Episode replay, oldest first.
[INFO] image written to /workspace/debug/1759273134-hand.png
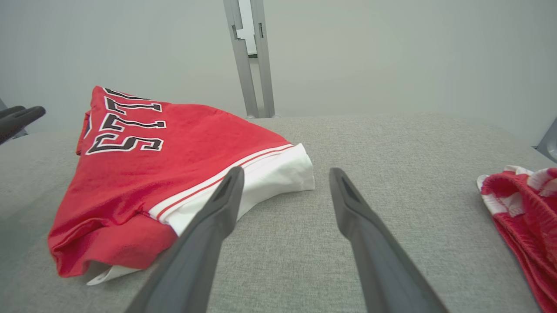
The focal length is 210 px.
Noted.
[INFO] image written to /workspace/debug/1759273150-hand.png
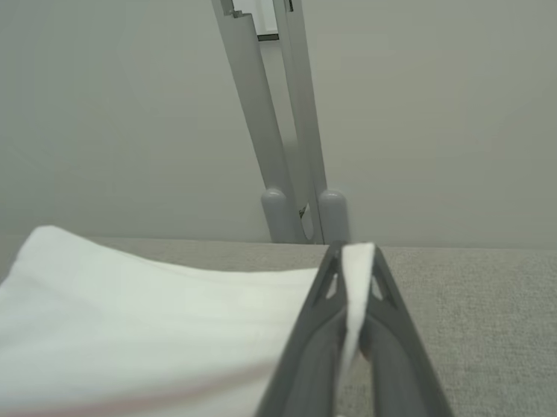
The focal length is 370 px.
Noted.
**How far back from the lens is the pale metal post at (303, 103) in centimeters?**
46.1 centimetres

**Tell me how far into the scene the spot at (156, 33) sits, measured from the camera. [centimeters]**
46.4 centimetres

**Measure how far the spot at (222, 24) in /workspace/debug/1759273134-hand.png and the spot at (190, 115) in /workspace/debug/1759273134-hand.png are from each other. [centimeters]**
43.0 centimetres

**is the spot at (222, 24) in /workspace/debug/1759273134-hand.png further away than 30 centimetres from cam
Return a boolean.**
true

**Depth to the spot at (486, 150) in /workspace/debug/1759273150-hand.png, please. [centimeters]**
42.8 centimetres

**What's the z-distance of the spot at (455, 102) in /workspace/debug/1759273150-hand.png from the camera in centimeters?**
40.8 centimetres

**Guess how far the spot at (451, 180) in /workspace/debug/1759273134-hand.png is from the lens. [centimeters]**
22.6 centimetres

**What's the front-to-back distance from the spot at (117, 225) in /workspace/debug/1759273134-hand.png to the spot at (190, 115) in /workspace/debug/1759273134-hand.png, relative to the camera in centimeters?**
9.4 centimetres

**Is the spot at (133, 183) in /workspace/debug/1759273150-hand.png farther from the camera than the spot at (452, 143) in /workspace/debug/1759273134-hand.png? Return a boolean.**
true

